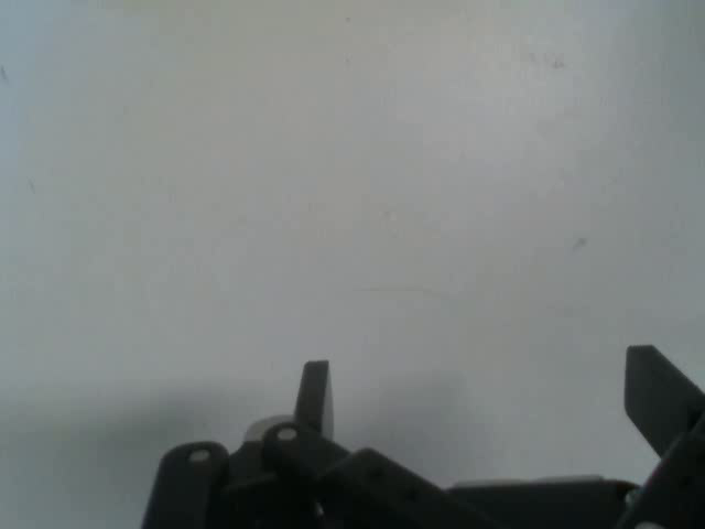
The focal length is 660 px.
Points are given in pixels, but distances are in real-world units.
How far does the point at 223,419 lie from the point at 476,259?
0.425ft

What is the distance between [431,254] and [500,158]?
0.051 meters

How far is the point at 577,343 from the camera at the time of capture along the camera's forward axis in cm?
29.5

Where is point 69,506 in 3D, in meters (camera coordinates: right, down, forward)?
(-0.121, 0.104, 0.287)

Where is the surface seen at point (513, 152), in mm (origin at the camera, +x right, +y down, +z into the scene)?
(69, -48, 288)

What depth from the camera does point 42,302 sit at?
11.05 inches

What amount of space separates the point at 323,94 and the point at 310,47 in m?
0.020

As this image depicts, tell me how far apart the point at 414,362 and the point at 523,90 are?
12.6 cm

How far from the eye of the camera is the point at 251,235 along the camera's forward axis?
284 mm

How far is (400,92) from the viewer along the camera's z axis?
0.930ft

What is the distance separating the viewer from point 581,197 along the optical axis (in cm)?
29.1

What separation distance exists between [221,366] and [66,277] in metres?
0.074

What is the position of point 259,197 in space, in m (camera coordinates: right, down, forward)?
(-0.040, -0.028, 0.283)

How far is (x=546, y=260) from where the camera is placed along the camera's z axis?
0.957 ft

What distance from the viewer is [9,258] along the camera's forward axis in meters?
0.279

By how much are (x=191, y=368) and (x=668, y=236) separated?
215mm

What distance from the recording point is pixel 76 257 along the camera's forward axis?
0.280 m

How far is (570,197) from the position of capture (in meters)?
0.290
